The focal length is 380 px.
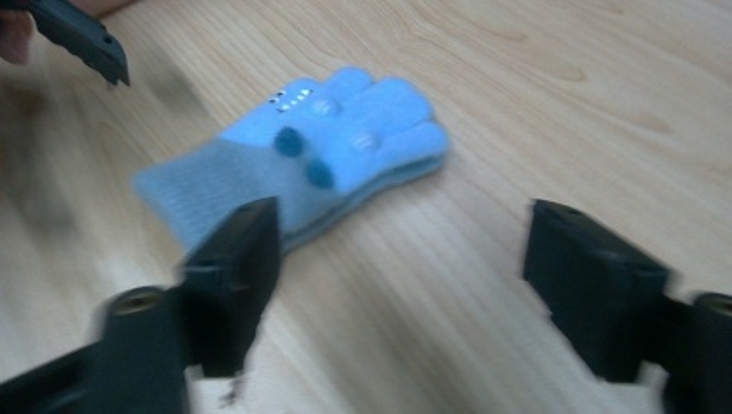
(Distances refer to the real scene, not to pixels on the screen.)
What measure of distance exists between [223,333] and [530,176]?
0.523 ft

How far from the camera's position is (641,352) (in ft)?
0.22

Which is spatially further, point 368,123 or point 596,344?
point 368,123

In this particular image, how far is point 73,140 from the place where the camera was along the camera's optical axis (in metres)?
0.21

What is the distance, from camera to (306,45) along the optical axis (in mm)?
230

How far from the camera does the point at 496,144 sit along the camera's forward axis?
0.19 metres

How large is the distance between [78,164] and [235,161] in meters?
0.10

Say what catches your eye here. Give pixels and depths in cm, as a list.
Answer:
- gloves (302, 156): 17.1 cm

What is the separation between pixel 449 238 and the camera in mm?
170

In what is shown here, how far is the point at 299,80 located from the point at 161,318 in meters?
0.16

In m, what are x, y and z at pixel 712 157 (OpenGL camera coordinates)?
(0.169, 0.024, -0.182)

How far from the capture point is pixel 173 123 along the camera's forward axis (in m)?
0.21

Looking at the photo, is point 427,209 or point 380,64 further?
point 380,64

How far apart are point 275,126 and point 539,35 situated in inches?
6.63

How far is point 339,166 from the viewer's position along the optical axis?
0.17m

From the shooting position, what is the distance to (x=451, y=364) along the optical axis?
146mm

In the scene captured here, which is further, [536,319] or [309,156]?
[309,156]

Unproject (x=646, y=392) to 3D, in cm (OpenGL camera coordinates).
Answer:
(9.6, -6.3, -12.7)
